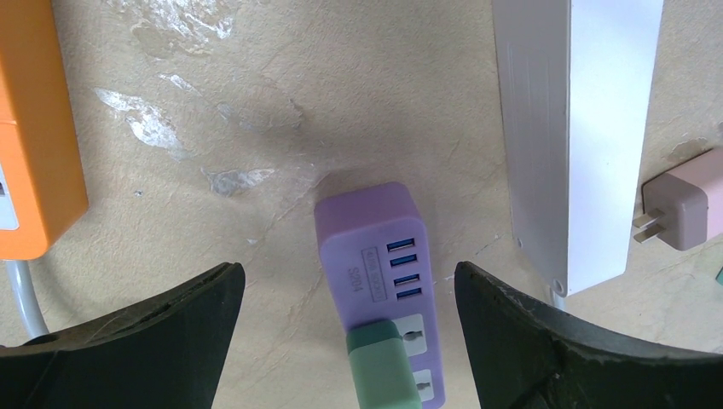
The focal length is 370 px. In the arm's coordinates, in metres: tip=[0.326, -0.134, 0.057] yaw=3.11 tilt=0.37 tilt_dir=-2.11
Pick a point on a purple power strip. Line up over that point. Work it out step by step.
Purple power strip: pixel (370, 225)
Going straight down, the gripper lands at: (343, 250)
Offset right in the picture ≈ 0.013 m
Offset up in the picture ≈ 0.010 m
Picture right, in the arm's axes = (cos(yaw), sin(yaw)) = (cos(3.11), sin(3.11)) = (-1.000, 0.032)
Picture up, in the arm's axes = (-sin(yaw), cos(yaw)) = (-0.032, -1.000)
Move = offset right × picture right + offset up × picture up = 0.013 × (-1.000, 0.032) + 0.010 × (-0.032, -1.000) = (-0.013, -0.010) m
New position = tip + move = (0.326, -0.134) + (-0.013, -0.010) = (0.313, -0.144) m
Distance to move = √((-0.013)² + (-0.010)²) = 0.016 m
Already lined up (within 0.02 m)? 0.016 < 0.02, so yes
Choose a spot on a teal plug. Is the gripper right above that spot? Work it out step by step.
Teal plug: pixel (384, 385)
Going straight down, the gripper lands at: (343, 250)
Offset right in the picture ≈ 0.013 m
Offset up in the picture ≈ -0.051 m
Picture right, in the arm's axes = (cos(yaw), sin(yaw)) = (cos(3.11), sin(3.11)) = (-1.000, 0.032)
Picture up, in the arm's axes = (-sin(yaw), cos(yaw)) = (-0.032, -1.000)
Move = offset right × picture right + offset up × picture up = 0.013 × (-1.000, 0.032) + (-0.051) × (-0.032, -1.000) = (-0.011, 0.051) m
New position = tip + move = (0.326, -0.134) + (-0.011, 0.051) = (0.315, -0.083) m
Distance to move = √((-0.011)² + 0.051²) = 0.052 m
Lined up (within 0.02 m)? 0.052 ≥ 0.02, so no
